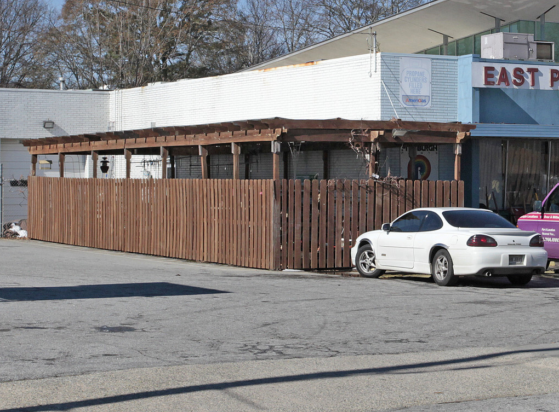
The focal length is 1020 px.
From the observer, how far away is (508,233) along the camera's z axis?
18099mm

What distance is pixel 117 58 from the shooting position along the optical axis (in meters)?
54.5

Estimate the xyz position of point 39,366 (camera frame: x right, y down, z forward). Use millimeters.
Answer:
(-2399, 1613, 10646)

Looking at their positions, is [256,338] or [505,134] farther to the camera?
[505,134]

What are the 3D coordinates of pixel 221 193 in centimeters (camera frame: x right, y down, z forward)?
(-130, -29, 2314)

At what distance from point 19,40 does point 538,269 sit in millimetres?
46717

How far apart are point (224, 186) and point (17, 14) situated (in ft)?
132

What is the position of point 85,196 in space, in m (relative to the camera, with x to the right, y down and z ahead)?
(-5.56, -0.30, 30.14)

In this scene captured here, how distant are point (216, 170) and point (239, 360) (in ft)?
75.4

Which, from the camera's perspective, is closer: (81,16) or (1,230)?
(1,230)

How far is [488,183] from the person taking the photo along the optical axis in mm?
27101

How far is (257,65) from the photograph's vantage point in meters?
43.3

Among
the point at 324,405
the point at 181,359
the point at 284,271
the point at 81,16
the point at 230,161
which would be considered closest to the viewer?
the point at 324,405

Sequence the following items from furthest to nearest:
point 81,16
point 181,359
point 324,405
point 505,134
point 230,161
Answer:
point 81,16 → point 230,161 → point 505,134 → point 181,359 → point 324,405

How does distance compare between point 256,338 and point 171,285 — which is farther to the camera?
point 171,285

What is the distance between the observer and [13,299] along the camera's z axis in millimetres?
15555

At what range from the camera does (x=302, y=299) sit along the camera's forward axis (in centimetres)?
1631

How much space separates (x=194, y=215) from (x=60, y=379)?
14.3 m

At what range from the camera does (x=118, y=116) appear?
130 ft

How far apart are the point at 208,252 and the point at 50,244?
30.2 feet

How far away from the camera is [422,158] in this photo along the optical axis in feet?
90.3

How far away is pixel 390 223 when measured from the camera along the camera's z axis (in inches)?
792

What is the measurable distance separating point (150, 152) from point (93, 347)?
20.3 m
